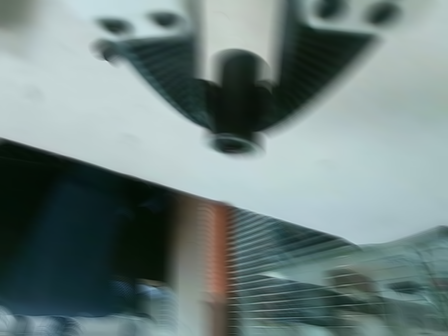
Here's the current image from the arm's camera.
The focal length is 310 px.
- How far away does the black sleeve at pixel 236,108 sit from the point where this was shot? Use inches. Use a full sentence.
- The black sleeve at pixel 236,108 has a depth from the camera of 5.0 inches.
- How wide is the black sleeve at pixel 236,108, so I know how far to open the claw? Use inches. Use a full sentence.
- In reality, the black sleeve at pixel 236,108 is 1.0 inches wide.
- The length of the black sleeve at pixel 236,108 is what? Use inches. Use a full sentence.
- Judging from the image, the black sleeve at pixel 236,108 is about 1.7 inches long.
